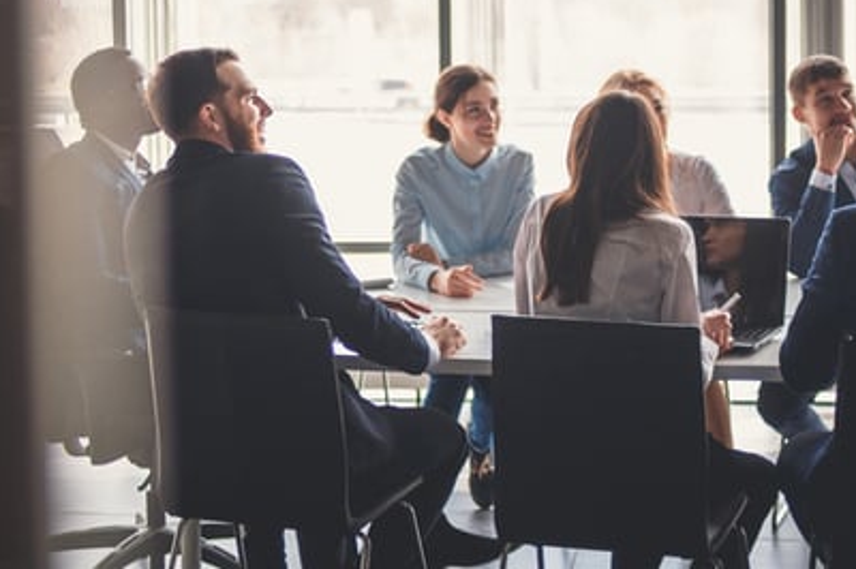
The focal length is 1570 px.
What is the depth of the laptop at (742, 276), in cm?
357.2
